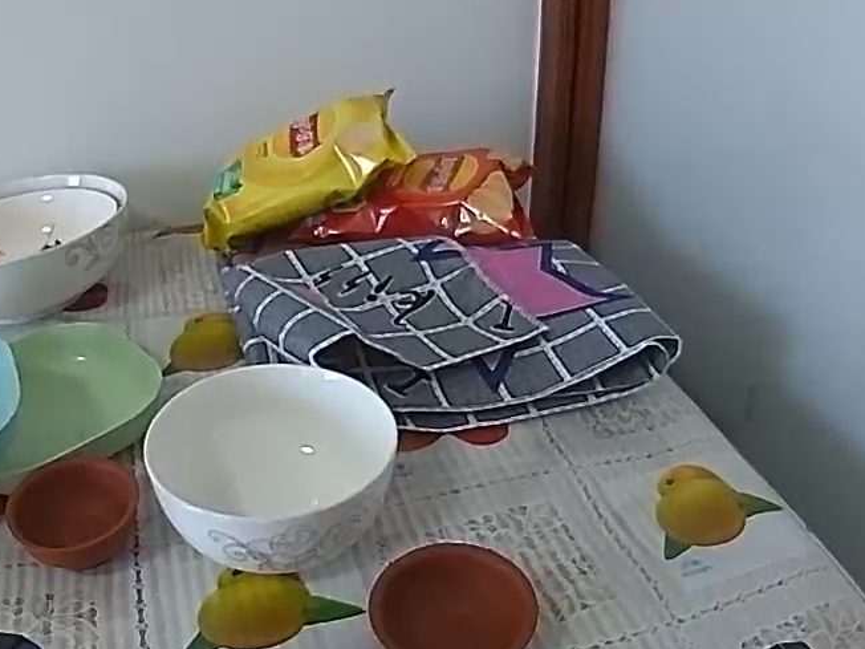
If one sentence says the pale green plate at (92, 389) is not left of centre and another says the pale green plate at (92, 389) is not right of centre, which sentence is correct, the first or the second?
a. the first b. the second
b. the second
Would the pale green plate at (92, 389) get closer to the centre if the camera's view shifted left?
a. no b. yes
b. yes
